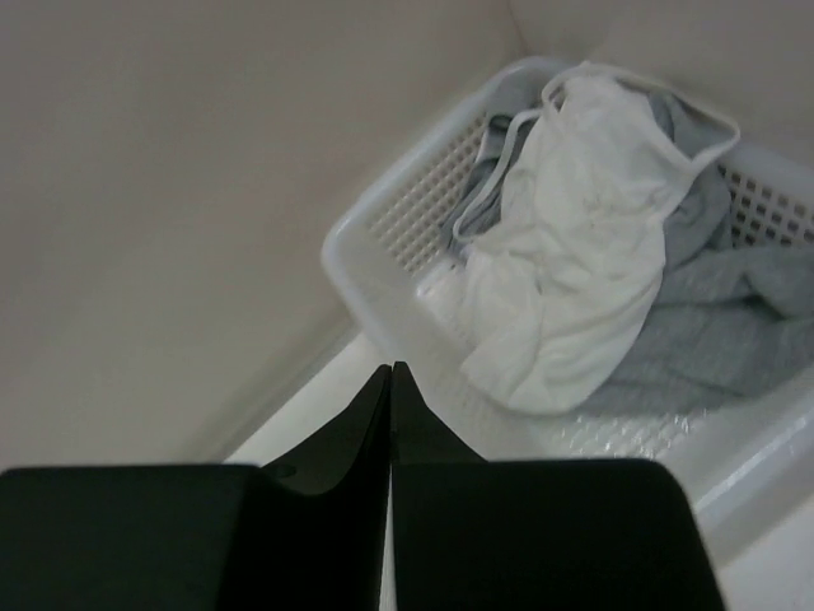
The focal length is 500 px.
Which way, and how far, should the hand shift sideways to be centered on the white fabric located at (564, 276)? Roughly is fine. Around 5 inches right.
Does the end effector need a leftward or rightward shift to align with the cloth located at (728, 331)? It's right for the cloth located at (728, 331).
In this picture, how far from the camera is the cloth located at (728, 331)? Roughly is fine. Looks like 13 inches.
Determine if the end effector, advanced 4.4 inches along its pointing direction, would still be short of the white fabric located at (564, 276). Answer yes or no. Yes.
